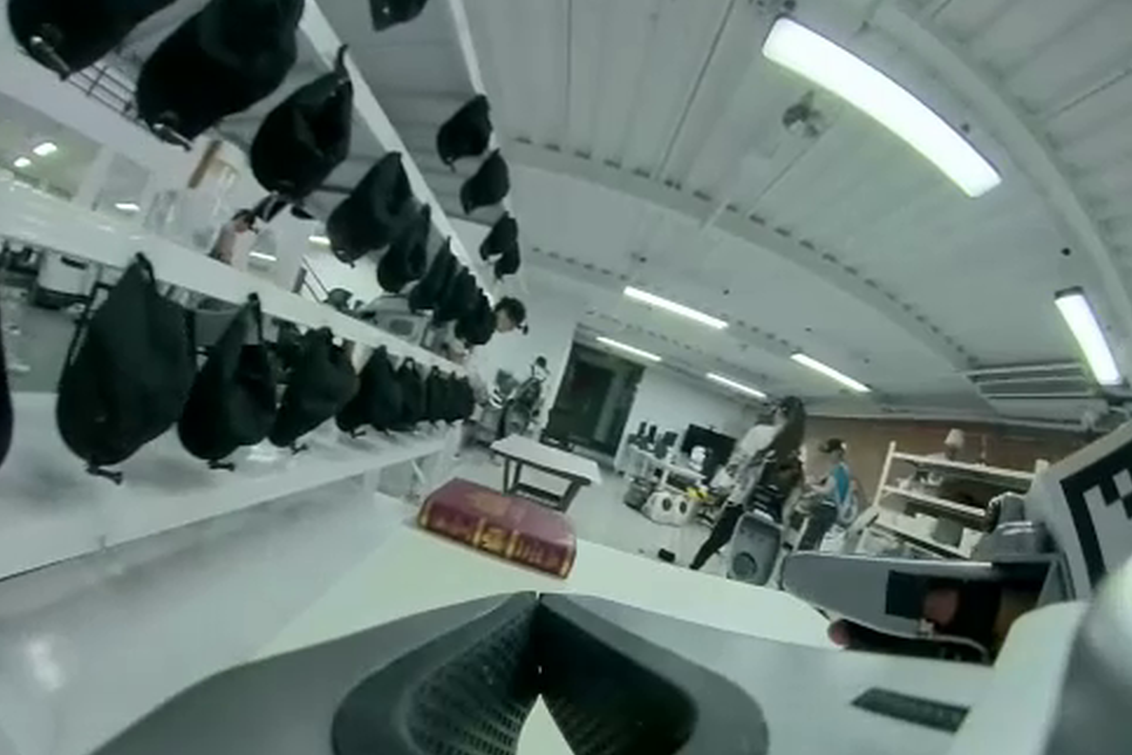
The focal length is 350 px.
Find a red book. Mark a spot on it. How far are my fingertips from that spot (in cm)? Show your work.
Where the fingertips would meet: at (558, 583), depth ≈ 11.0 cm
Red book: at (526, 533), depth ≈ 46.4 cm
Forward = object depth − fingertip depth = 46.4 − 11.0 = 35.4 cm
Right of the fingertips ≈ -1.9 cm
Down from the fingertips ≈ 9.8 cm
Distance = √(forward² + right² + down²) = √(35.4² + (-1.9)² + 9.8²) = 36.8 cm
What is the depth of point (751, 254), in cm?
274.3
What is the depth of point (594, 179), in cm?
237.1
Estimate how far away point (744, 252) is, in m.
2.759
